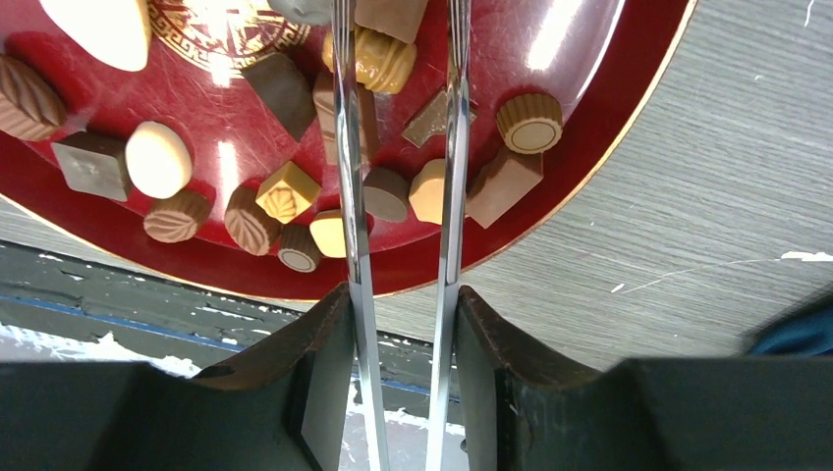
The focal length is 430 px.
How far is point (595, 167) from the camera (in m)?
0.156
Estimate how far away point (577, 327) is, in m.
0.270
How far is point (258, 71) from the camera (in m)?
0.147
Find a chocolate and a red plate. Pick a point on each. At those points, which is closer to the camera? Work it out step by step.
Chocolate: at (87, 152), depth ≈ 18.4 cm
Red plate: at (542, 39), depth ≈ 15.0 cm
Comparison: 15.0 < 18.4
Answer: red plate
